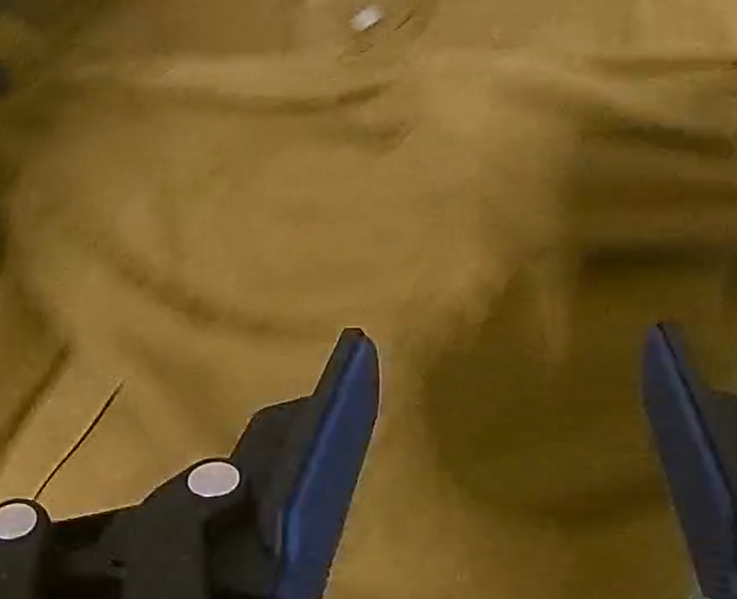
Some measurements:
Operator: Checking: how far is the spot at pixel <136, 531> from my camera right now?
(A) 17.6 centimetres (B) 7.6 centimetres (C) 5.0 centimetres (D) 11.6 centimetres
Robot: B
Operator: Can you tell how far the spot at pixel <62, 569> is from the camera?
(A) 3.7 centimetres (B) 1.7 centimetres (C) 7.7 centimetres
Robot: C
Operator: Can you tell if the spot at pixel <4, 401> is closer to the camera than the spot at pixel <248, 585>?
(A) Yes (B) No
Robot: B
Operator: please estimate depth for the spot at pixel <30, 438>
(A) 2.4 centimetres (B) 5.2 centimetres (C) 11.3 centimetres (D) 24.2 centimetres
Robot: D
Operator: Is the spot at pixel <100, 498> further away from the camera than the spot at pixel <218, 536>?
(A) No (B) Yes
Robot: B
